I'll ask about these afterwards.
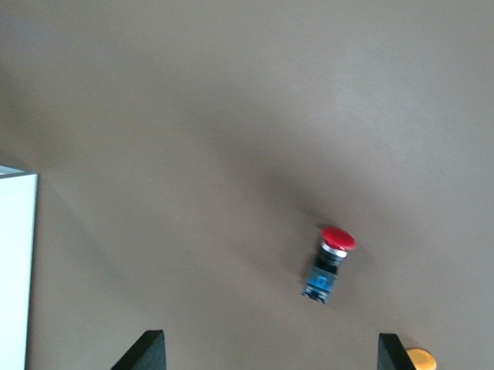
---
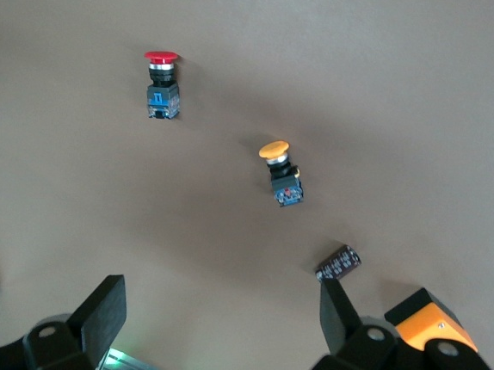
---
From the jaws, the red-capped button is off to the left as seen in the photo.
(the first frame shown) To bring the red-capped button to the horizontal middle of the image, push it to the left.
